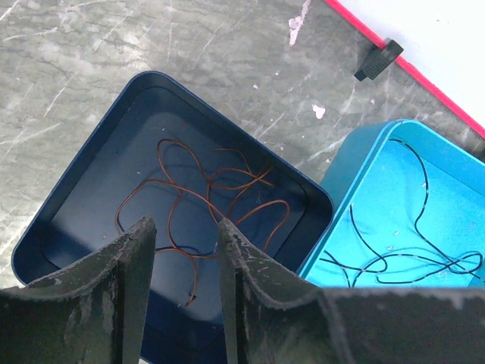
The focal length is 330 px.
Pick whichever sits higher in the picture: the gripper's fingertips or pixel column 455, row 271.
the gripper's fingertips
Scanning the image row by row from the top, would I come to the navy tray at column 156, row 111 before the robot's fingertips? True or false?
true
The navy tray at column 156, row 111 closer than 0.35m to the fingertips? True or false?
true
